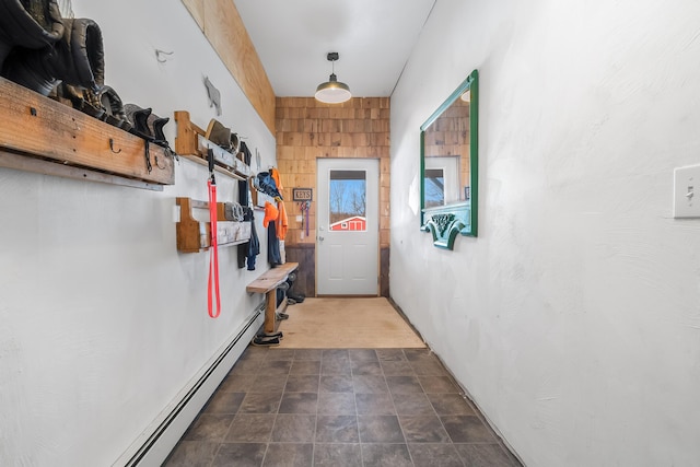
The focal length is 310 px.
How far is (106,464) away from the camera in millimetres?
1108

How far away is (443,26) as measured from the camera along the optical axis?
243 cm

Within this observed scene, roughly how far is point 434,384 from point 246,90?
297 cm

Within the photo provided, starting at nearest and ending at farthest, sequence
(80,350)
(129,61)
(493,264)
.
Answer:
(80,350) → (129,61) → (493,264)

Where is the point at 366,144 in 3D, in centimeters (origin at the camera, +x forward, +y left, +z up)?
(455, -25, 129)

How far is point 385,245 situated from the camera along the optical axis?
461 cm

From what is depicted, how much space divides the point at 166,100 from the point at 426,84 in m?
2.15

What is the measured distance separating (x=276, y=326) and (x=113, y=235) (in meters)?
2.29

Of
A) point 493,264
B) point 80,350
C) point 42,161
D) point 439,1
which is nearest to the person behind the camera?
point 42,161

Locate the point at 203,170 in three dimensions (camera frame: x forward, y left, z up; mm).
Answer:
(2002, 933, 405)

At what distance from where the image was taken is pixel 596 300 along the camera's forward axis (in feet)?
3.34

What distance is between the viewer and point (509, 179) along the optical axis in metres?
1.52

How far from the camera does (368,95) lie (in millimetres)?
4496

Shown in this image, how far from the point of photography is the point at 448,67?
2.29m

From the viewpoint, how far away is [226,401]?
75.8 inches

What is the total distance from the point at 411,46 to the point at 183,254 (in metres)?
3.01

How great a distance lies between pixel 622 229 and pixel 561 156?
36 cm

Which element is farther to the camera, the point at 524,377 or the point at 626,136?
the point at 524,377

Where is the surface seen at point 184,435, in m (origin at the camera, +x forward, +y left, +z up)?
(1.61, 0.85, -1.04)

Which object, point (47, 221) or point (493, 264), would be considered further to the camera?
point (493, 264)

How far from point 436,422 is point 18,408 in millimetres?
1725

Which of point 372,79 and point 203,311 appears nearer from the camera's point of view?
point 203,311

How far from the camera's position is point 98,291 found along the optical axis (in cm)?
109
